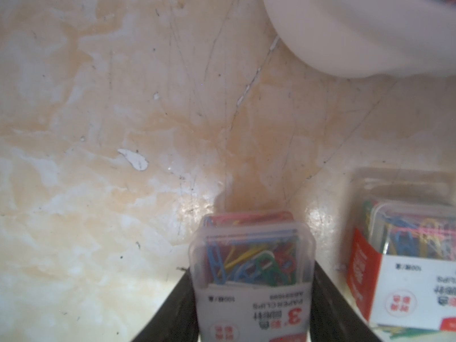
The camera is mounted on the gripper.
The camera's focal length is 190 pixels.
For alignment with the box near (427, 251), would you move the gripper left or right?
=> right
